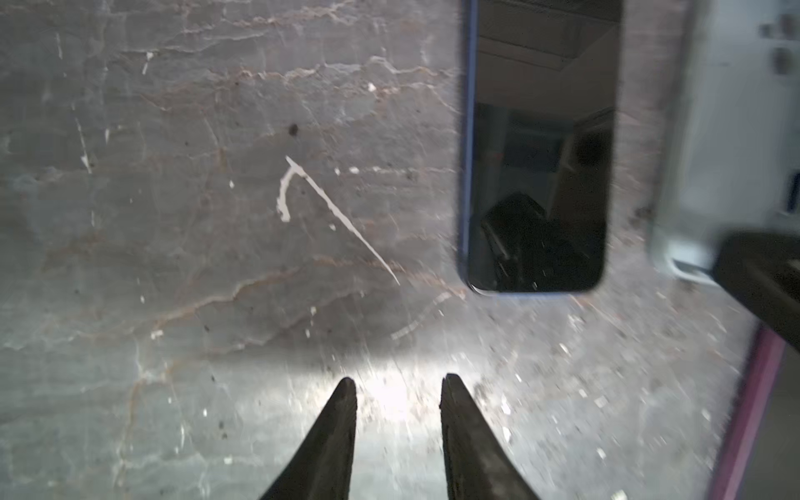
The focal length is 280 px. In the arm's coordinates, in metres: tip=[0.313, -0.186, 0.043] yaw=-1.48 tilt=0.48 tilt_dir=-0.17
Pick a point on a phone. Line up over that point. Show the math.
Phone: pixel (543, 49)
Where the gripper would land: (387, 356)
Error right in the picture ≈ 0.073 m
Error up in the picture ≈ 0.133 m
Picture right, in the arm's axes = (cos(yaw), sin(yaw)) = (cos(-1.48), sin(-1.48)) = (0.091, -0.996)
Picture up, in the arm's axes = (-sin(yaw), cos(yaw)) = (0.996, 0.091)
Move = error right × picture right + error up × picture up = 0.073 × (0.091, -0.996) + 0.133 × (0.996, 0.091) = (0.139, -0.061) m
Goal = tip + move = (0.313, -0.186) + (0.139, -0.061) = (0.452, -0.247) m
Length of the move = √(0.139² + (-0.061)²) = 0.152 m
Lined up before the move (within 0.02 m)? 0.152 ≥ 0.02, so no
